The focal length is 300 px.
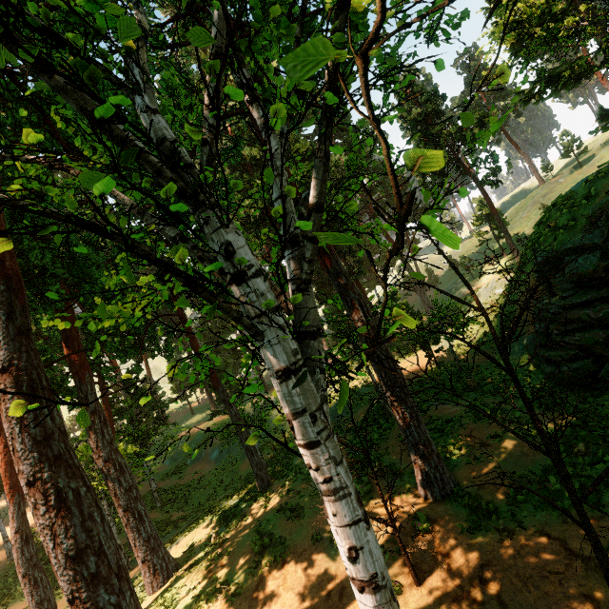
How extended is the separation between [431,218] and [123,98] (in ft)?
9.90

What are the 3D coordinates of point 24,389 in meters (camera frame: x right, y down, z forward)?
(-6.16, 1.87, 6.69)

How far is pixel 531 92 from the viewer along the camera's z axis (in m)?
24.7

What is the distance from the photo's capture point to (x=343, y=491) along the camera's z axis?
400cm

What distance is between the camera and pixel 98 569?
6367mm

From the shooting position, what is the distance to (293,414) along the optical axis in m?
4.10

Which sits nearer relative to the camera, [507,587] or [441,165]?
[441,165]

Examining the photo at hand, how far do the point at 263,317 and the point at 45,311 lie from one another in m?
11.8

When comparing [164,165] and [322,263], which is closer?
[164,165]

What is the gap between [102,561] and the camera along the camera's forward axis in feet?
21.2

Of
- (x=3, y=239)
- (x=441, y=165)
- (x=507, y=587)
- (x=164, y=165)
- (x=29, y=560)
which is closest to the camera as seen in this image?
(x=441, y=165)

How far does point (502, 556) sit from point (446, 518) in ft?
6.42

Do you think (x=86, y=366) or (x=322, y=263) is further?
(x=86, y=366)

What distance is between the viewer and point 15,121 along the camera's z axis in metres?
12.4

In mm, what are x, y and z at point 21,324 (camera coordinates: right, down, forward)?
(-6671, 482, 7176)

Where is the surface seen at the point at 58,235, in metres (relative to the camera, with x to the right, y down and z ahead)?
(-4.44, -1.24, 5.49)

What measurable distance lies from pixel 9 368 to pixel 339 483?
24.7 feet

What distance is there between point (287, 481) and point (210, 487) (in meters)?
16.2

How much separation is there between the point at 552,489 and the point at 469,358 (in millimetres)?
13872

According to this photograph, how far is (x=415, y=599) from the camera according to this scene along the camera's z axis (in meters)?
7.45

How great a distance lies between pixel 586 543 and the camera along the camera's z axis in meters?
7.07

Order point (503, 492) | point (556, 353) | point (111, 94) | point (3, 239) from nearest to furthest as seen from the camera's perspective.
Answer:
point (3, 239) < point (503, 492) < point (111, 94) < point (556, 353)

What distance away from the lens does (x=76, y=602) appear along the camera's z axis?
20.2 feet
